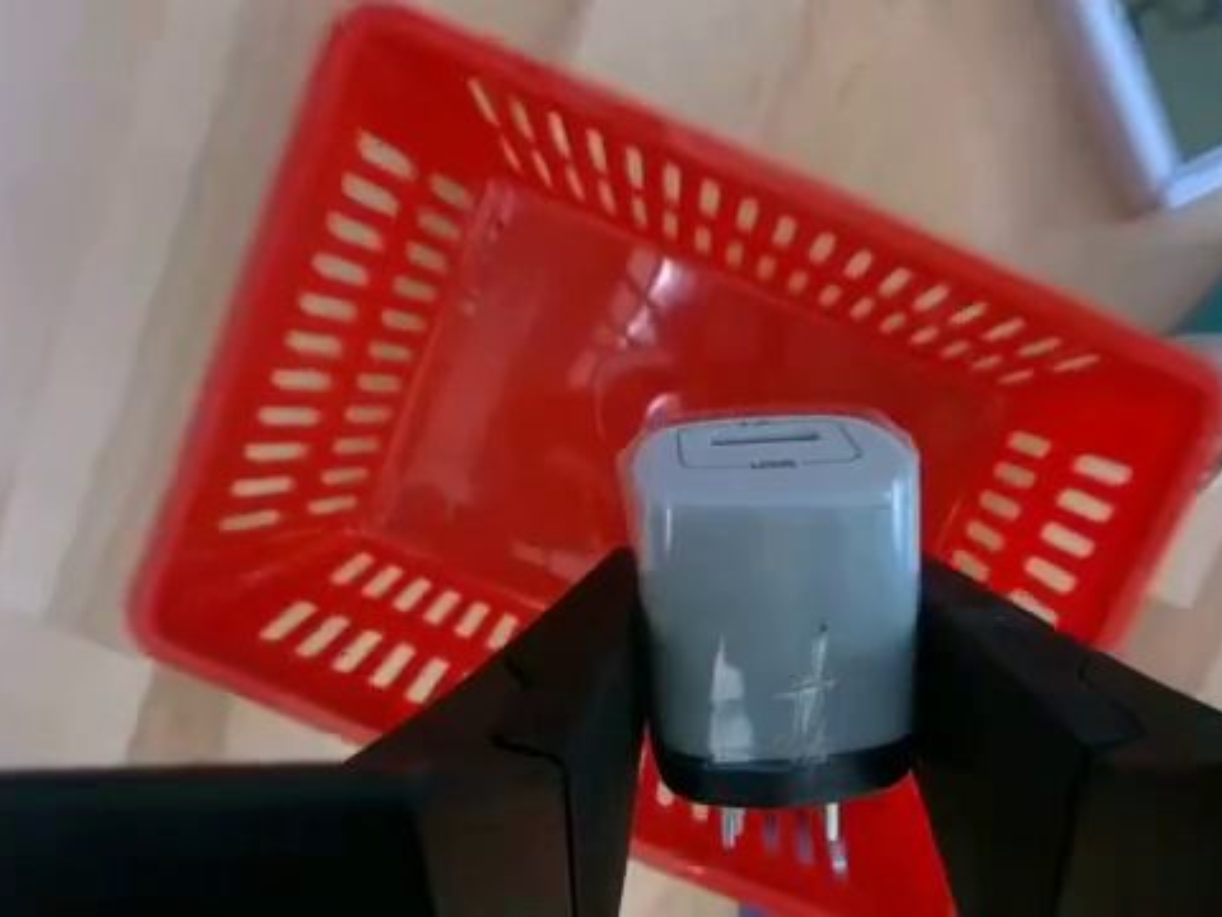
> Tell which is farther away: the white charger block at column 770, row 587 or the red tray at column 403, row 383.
The red tray
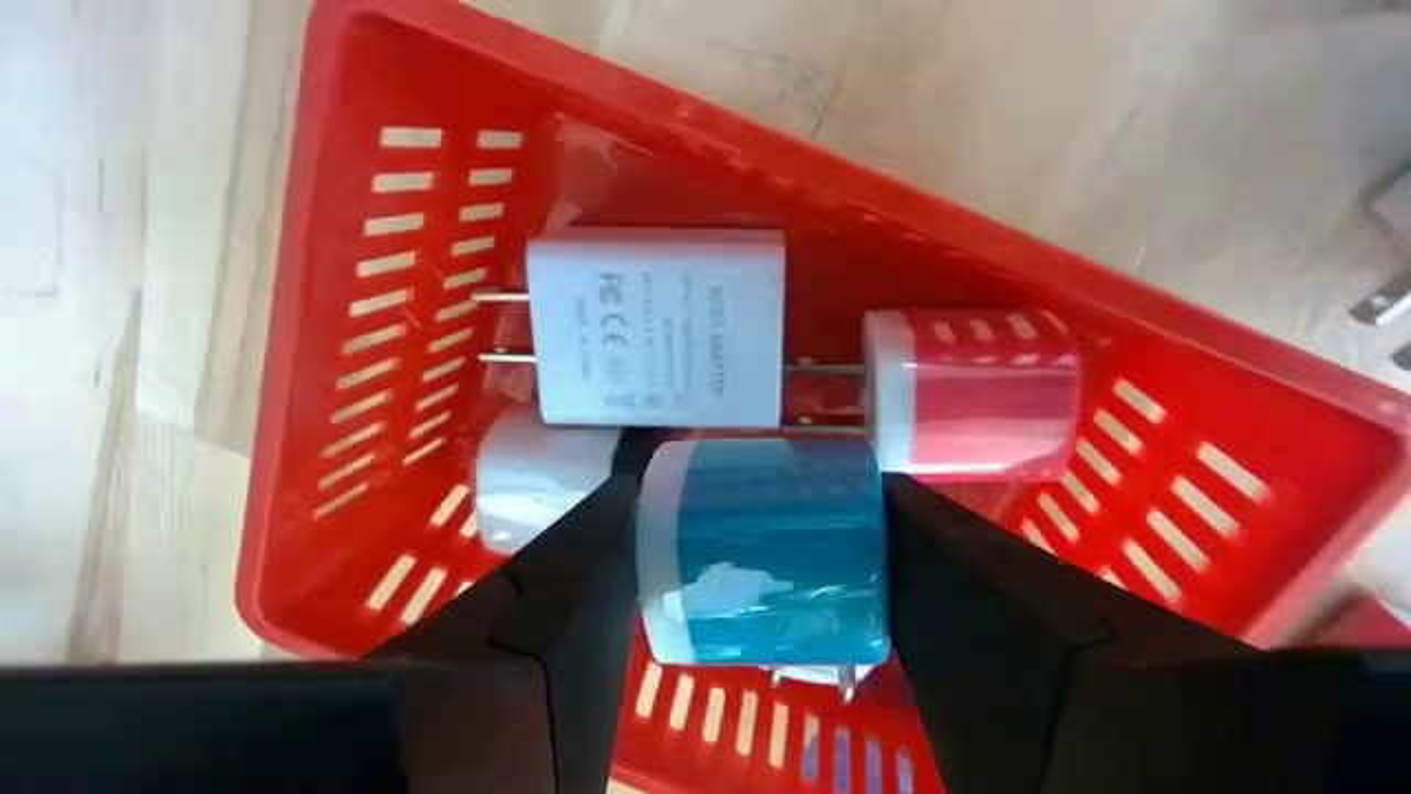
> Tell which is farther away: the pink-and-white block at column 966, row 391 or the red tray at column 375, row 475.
The red tray
